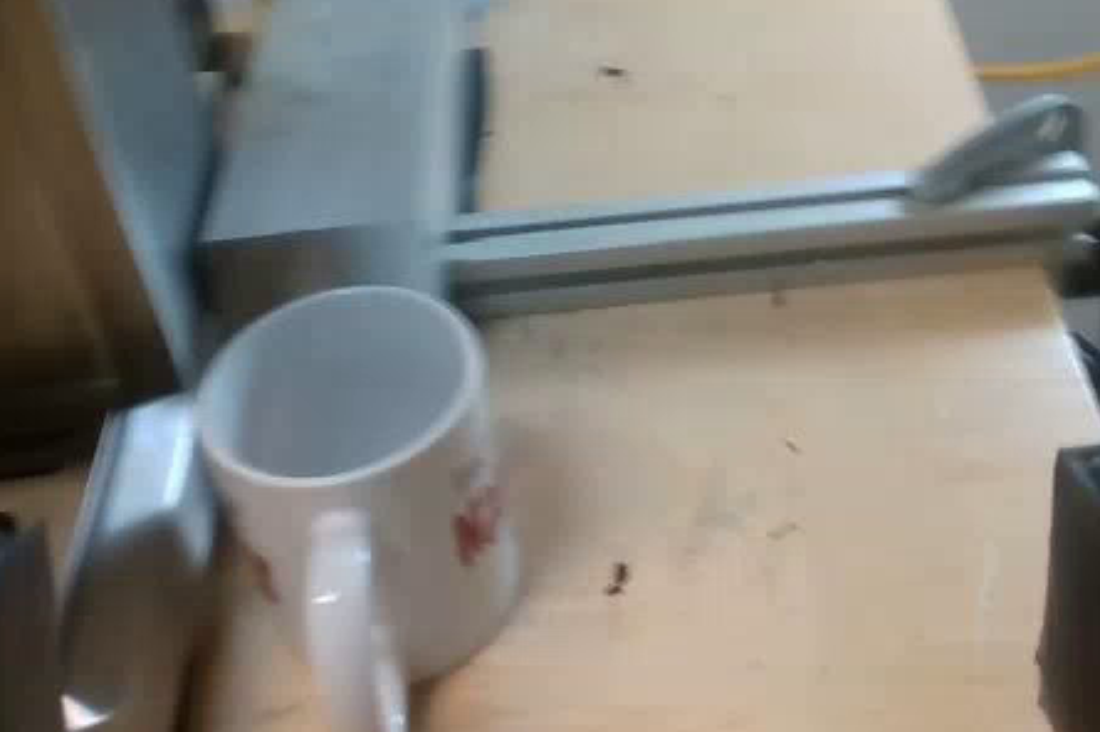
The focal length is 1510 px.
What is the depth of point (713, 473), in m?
0.506
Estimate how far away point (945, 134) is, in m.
0.639
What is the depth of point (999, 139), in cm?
55.3
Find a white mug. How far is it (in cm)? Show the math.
Position in the image: (344, 426)
Endpoints: (302, 298), (449, 665)
Apparent size = √((449 − 302)² + (665 − 298)²) = 395 px
Actual size ≈ 11.9 cm
Distance from the camera = focal length × actual size / apparent size = 1510 × 11.9 / 395 = 45.5 cm
